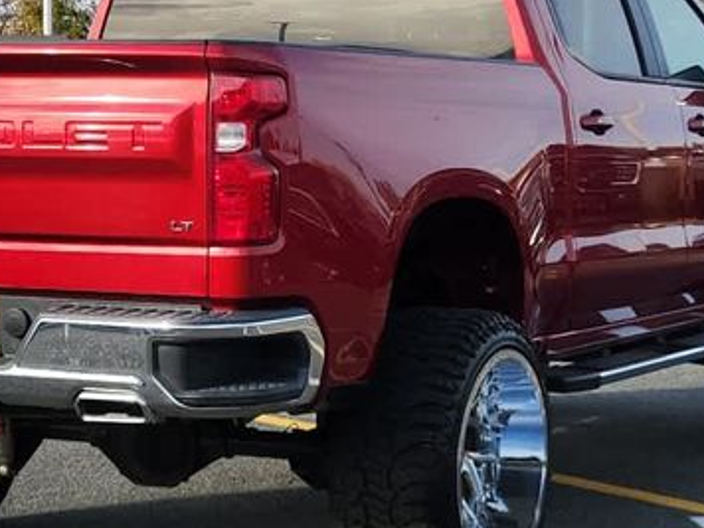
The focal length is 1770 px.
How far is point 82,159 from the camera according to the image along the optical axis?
4281 mm

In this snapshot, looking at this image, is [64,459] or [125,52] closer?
[125,52]

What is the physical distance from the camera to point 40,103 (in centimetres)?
433

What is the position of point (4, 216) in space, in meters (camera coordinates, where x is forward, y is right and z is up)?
(4.40, -0.87, 0.12)

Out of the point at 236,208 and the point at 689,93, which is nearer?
the point at 236,208

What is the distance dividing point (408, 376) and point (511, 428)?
55 centimetres

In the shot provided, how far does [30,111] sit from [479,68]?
142 cm

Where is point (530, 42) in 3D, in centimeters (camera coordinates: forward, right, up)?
(561, 57, 70)

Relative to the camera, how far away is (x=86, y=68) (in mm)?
4272

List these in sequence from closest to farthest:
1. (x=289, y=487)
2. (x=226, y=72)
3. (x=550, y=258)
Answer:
1. (x=226, y=72)
2. (x=550, y=258)
3. (x=289, y=487)

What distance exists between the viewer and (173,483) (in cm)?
505

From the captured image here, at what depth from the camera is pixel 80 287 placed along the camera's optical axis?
4.32 metres

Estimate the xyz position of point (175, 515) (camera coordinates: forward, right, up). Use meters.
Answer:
(5.97, -0.60, -0.85)

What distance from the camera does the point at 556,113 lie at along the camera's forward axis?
218 inches

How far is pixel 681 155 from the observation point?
21.2 ft

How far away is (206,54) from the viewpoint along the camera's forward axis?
415 cm

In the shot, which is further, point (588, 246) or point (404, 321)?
point (588, 246)

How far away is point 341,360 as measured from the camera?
447cm

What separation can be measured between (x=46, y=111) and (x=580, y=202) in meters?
2.02

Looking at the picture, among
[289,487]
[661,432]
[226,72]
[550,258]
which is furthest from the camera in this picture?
[661,432]

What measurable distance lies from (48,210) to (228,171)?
1.63ft

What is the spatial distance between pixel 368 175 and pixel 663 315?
2.34 m

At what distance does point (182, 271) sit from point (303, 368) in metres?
0.38
